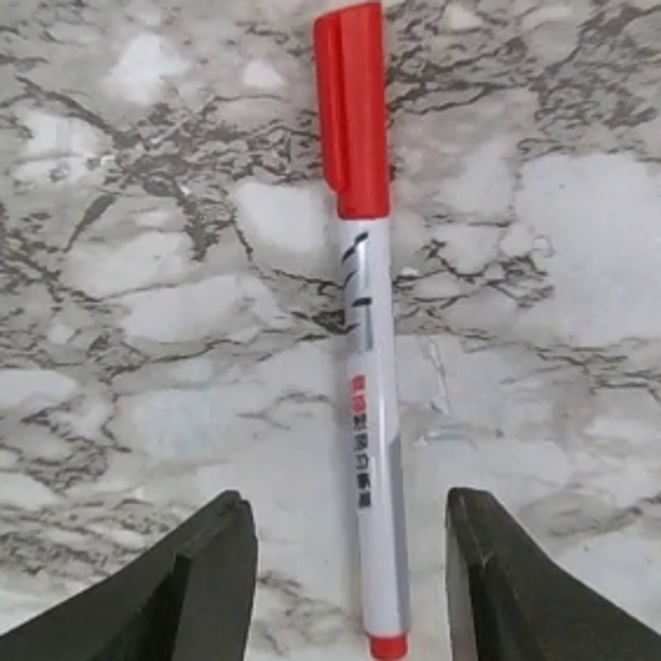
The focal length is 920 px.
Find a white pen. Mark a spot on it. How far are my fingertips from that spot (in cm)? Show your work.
Where the fingertips would meet: at (348, 509), depth ≈ 14.9 cm
White pen: at (350, 36), depth ≈ 17.2 cm
Forward = object depth − fingertip depth = 17.2 − 14.9 = 2.3 cm
Right of the fingertips ≈ -0.1 cm
Down from the fingertips ≈ -8.6 cm
Straight-line distance = √(forward² + right² + down²) = √(2.3² + (-0.1)² + (-8.6)²) = 8.9 cm
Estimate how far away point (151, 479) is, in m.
0.204
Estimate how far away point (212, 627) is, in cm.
11.1
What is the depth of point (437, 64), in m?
0.185
